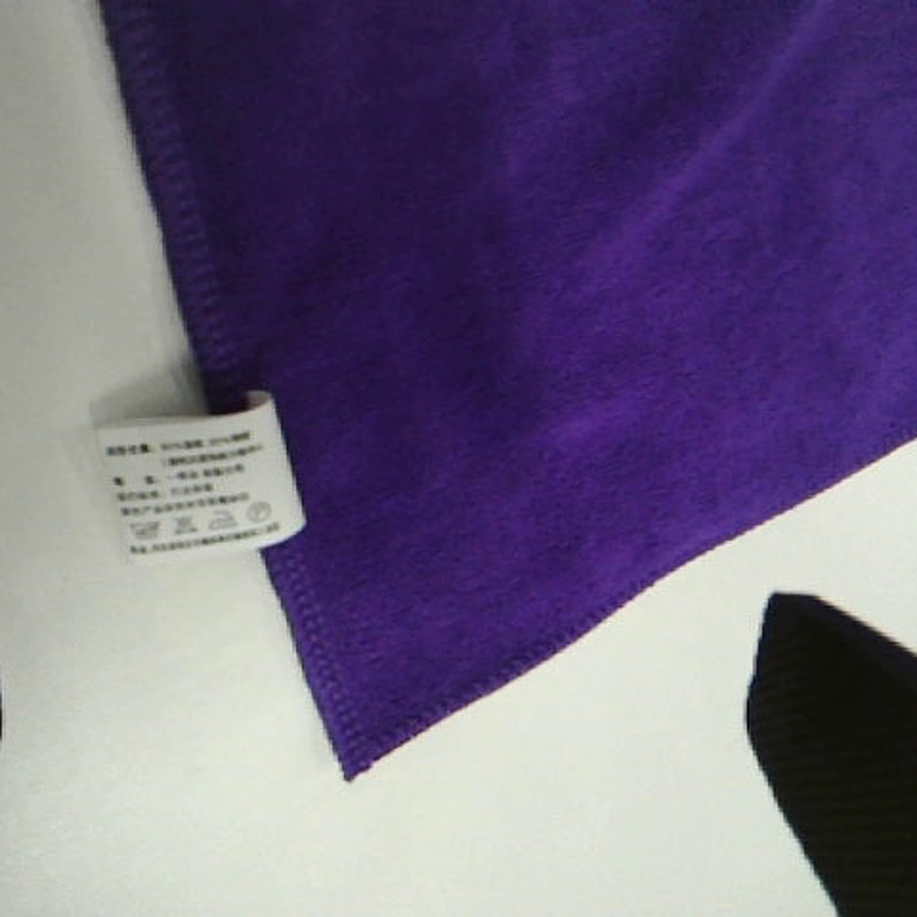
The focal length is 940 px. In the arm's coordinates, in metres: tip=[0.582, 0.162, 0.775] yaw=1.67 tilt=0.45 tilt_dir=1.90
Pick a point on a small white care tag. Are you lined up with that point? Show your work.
Small white care tag: pixel (203, 486)
Spot straight below the gripper: (266, 546)
Offset right in the picture: about -0.010 m
Offset up in the picture: about 0.011 m
Picture right, in the arm's axes = (cos(yaw), sin(yaw)) = (cos(1.67), sin(1.67)) = (-0.099, 0.995)
Picture up, in the arm's axes = (-sin(yaw), cos(yaw)) = (-0.995, -0.099)
Move = offset right * picture right + offset up * picture up = -0.010 * (-0.099, 0.995) + 0.011 * (-0.995, -0.099) = (-0.010, -0.011) m
Target = tip + move = (0.582, 0.162) + (-0.010, -0.011) = (0.572, 0.151) m
Length of the move = sqrt((-0.010)^2 + (-0.011)^2) = 0.015 m
Lined up (within 0.02 m)? 0.015 < 0.02, so yes
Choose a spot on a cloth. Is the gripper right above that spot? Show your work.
Cloth: pixel (581, 281)
Spot straight below the gripper: (266, 546)
Offset right in the picture: about 0.067 m
Offset up in the picture: about 0.041 m
Picture right, in the arm's axes = (cos(yaw), sin(yaw)) = (cos(1.67), sin(1.67)) = (-0.099, 0.995)
Picture up, in the arm's axes = (-sin(yaw), cos(yaw)) = (-0.995, -0.099)
Move = offset right * picture right + offset up * picture up = 0.067 * (-0.099, 0.995) + 0.041 * (-0.995, -0.099) = (-0.047, 0.063) m
Target = tip + move = (0.582, 0.162) + (-0.047, 0.063) = (0.535, 0.225) m
Length of the move = sqrt((-0.047)^2 + 0.063^2) = 0.079 m
Lined up (within 0.02 m)? 0.079 >= 0.02, so no
